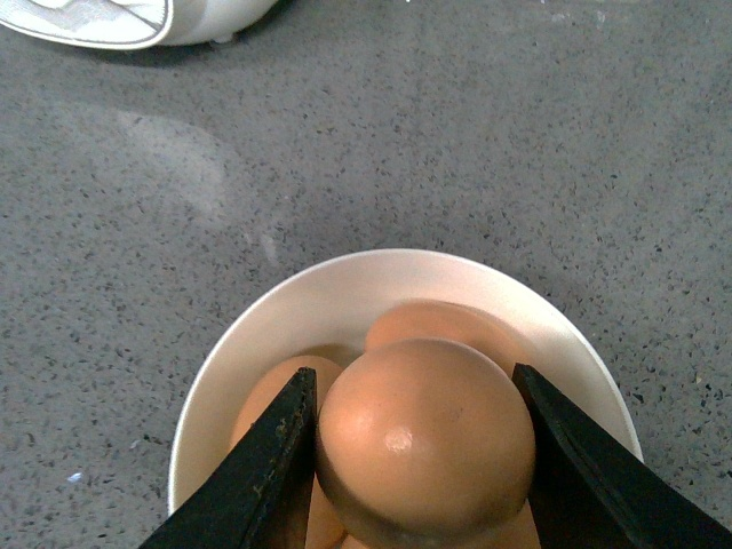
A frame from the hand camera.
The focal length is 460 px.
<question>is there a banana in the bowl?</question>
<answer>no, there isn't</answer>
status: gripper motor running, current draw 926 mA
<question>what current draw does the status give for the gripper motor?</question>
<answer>the gripper motor is drawing 926 mA.</answer>
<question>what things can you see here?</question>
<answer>there's a white bowl with brown eggs, black gripper fingers, a speckled grey surface and part of a white object at the top.</answer>
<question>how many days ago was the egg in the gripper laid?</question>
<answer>can't tell from the photo</answer>
<question>Say whether the egg at (426, 439) is located less than 4 centimeters from the camera that shot this. Yes or no?</question>
<answer>No</answer>
